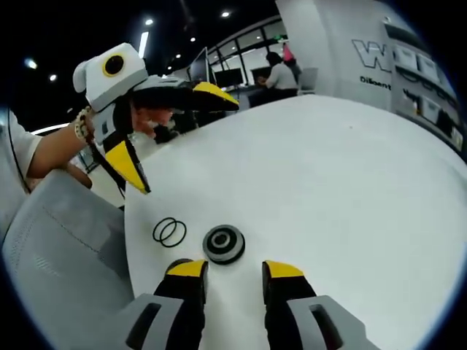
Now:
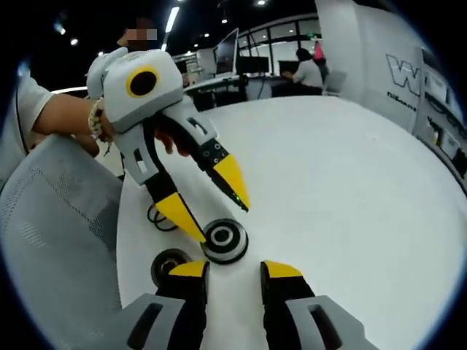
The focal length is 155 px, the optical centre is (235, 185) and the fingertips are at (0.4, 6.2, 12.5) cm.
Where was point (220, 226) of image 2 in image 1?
[218, 231]
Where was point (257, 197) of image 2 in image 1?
[249, 201]
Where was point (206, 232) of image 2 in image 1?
[207, 238]
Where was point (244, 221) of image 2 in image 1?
[240, 225]
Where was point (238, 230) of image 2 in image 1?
[235, 233]
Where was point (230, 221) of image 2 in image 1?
[228, 226]
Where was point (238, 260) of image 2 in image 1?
[236, 261]
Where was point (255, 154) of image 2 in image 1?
[240, 164]
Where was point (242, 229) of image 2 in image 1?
[239, 232]
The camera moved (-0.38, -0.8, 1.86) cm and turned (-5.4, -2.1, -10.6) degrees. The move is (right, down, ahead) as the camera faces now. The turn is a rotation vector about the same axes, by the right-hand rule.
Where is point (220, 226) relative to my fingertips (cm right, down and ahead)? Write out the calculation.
Match in image 1: (218, 231)
Lens distortion: too large to triangulate
Depth ≈ 13.6 cm
Right of the camera = (x - centre x) × depth / focal length = (220 - 235) × 13.6 / 155 = -1.3 cm
Down from the camera = (y - centre y) × depth / focal length = (226 - 185) × 13.6 / 155 = 3.6 cm
Offset = (right, down, depth) - fingertips = (-1.3, 3.6, 13.6) - (0.4, 6.2, 12.5) = (-1.7, -2.6, 1.1) cm
If I closed now, would that point be between the fingertips? no
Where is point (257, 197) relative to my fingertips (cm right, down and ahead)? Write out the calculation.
Match in image 1: (249, 201)
Lens distortion: small
With the camera's turn undone = (249, 201) rotated by (5.4, 2.1, 10.6) degrees = (253, 189)
Shift in y = 189 - 197 = -8 px, too small to triangulate
Depth ≈ 18.4 cm
Right of the camera = (x - centre x) × depth / focal length = (257 - 235) × 18.4 / 155 = 2.6 cm
Down from the camera = (y - centre y) × depth / focal length = (197 - 185) × 18.4 / 155 = 1.4 cm
Offset = (right, down, depth) - fingertips = (2.6, 1.4, 18.4) - (0.4, 6.2, 12.5) = (2.2, -4.8, 5.9) cm
If I closed now, would that point be between the fingertips? no
